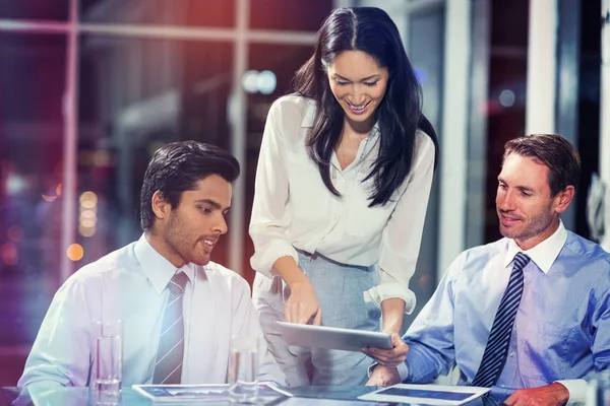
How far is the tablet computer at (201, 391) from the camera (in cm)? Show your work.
Endpoints: (138, 393), (286, 393)
Real span ≈ 25.0 cm
Span in pixels = 286 - 138 = 148 px
Focal length ≈ 1600 px
Distance from the camera = focal length · real span / span in pixels = 1600 · 25.0 / 148 = 270.3 cm
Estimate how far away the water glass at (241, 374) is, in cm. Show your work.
Endpoints: (243, 336), (244, 403)
Real span ≈ 11.2 cm
Span in pixels = √((244 - 243)² + (403 - 336)²) = 67 px
Distance from the camera = focal length · real span / span in pixels = 1600 · 11.2 / 67 = 267.5 cm
